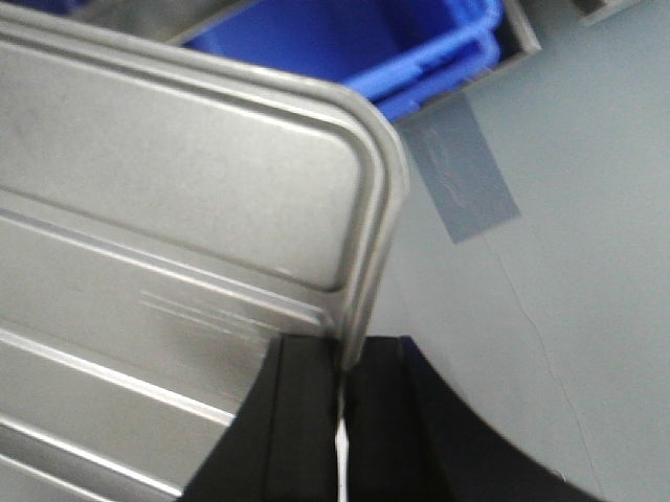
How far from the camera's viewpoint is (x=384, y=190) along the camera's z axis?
0.106m

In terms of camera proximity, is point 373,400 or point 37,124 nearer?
point 373,400

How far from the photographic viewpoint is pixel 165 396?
0.137 m

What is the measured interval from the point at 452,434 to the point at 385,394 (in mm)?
18

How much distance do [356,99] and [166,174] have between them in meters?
0.043

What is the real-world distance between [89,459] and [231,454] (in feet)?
0.342

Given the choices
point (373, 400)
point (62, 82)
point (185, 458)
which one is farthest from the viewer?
point (185, 458)

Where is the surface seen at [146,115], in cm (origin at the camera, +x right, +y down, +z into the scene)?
(-4.1, -2.6, 11.4)

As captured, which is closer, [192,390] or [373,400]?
[373,400]

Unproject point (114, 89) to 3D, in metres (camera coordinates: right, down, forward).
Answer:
(-0.048, -0.032, 0.114)

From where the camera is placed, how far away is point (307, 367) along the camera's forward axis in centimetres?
9.5

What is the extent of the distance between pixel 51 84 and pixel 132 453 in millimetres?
101

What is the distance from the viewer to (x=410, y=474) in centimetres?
7.2

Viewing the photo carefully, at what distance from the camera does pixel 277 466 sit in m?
0.071

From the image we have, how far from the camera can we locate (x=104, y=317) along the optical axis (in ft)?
0.423

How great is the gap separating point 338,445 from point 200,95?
0.076 m

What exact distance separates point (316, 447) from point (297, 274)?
46mm

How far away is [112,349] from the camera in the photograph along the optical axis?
0.437 feet

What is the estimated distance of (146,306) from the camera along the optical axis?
12.3 centimetres

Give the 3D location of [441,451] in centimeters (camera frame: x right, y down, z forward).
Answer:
(1.4, 2.9, 6.8)

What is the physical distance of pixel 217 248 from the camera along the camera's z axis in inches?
4.45

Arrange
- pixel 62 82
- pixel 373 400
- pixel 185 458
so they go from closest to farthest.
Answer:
pixel 373 400 → pixel 62 82 → pixel 185 458
